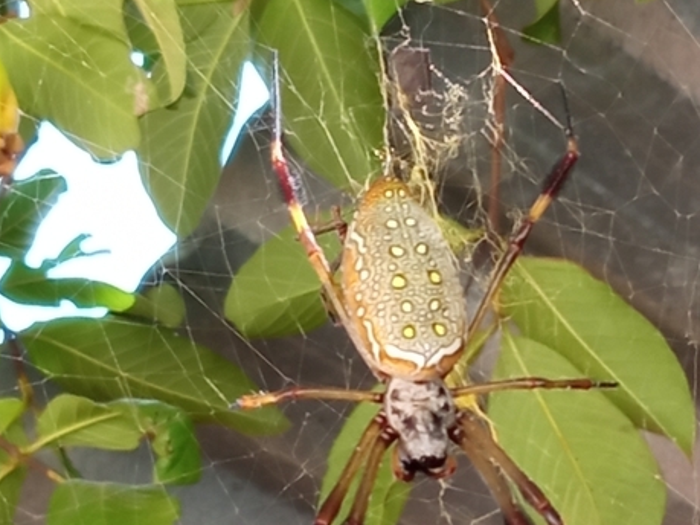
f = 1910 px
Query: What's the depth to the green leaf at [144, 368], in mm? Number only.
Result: 594
